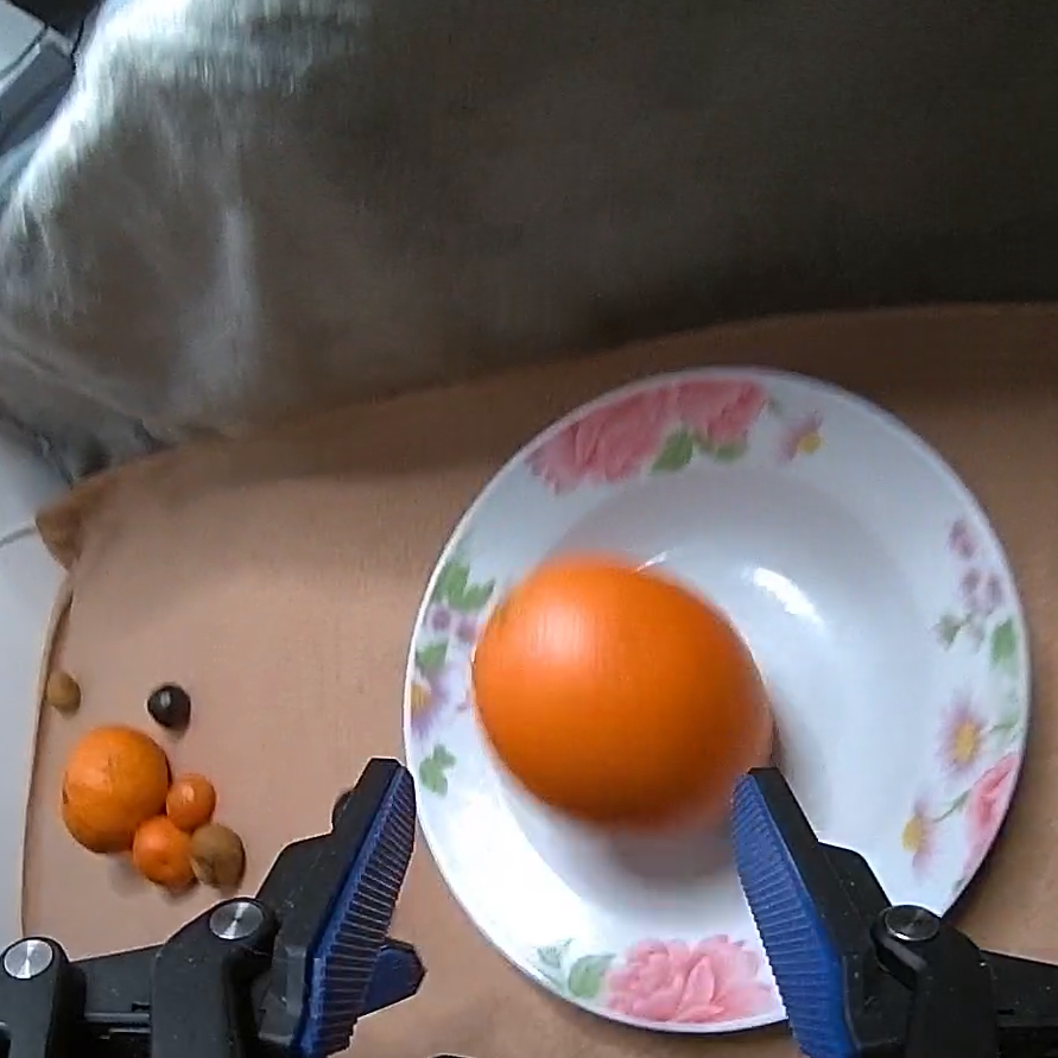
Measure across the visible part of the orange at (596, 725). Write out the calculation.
Physical size: about 5.9 cm
Endpoints: (536, 799), (702, 597)
Size in the image = sqrt((702 - 536)^2 + (799 - 597)^2) = 261 px
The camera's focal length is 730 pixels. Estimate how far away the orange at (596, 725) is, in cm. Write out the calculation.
Distance from the camera = focal length * physical size / size in the image = 730 * 5.9 / 261 = 16.5 cm
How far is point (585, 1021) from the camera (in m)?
0.202
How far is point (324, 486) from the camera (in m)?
0.323
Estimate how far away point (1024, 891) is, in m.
0.149
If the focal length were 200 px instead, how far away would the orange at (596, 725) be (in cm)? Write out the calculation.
Distance from the camera = focal length * physical size / size in the image = 200 * 5.9 / 261 = 4.5 cm
